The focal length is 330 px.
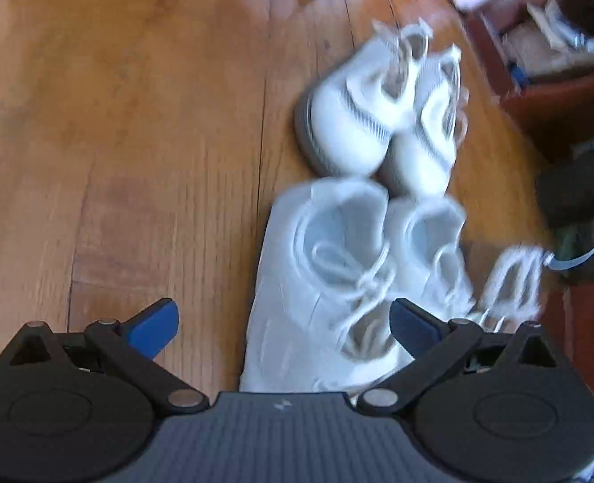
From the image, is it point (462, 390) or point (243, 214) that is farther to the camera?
point (243, 214)

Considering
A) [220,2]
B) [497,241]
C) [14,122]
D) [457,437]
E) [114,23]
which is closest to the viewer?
[457,437]

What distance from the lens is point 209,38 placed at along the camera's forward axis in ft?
0.943

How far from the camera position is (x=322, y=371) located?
202 mm

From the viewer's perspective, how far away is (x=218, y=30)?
296 millimetres

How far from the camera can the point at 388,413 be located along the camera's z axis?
5.8 centimetres

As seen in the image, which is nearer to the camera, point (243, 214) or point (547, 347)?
point (547, 347)

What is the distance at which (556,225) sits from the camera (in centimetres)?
78.3

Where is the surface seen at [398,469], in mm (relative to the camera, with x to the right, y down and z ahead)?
(17, 37, 43)

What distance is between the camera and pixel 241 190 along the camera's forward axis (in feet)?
0.883

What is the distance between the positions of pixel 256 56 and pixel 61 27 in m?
0.210

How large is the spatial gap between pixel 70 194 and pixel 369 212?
0.221m

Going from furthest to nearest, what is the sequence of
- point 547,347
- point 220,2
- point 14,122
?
1. point 220,2
2. point 14,122
3. point 547,347

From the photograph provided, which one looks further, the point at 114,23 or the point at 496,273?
the point at 496,273

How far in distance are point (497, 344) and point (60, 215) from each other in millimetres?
252

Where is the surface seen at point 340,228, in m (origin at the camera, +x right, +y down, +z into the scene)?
(0.033, -0.010, 0.251)

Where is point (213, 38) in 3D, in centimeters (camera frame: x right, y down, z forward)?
(-8.4, -20.9, 29.0)

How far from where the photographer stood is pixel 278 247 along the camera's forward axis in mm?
230

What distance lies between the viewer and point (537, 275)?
0.348 metres

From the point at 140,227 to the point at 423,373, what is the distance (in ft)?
0.686

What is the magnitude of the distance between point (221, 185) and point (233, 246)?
2.01 inches

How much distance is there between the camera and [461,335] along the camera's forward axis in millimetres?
86

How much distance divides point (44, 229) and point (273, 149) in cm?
20.7
